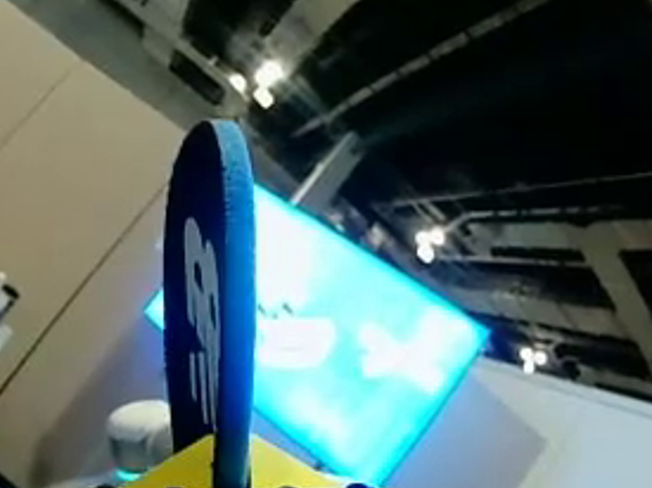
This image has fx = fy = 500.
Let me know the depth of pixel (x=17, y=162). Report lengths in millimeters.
Roughly 1893 mm.
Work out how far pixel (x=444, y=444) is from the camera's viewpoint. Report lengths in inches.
Around 91.5 in.
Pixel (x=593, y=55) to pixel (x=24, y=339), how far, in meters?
Close to 5.565 m.
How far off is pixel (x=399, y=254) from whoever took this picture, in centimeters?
Pixel (x=399, y=254) sits about 865.4 cm away.
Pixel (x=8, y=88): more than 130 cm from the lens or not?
yep
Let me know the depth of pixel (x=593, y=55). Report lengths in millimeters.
Roughly 4571 mm.
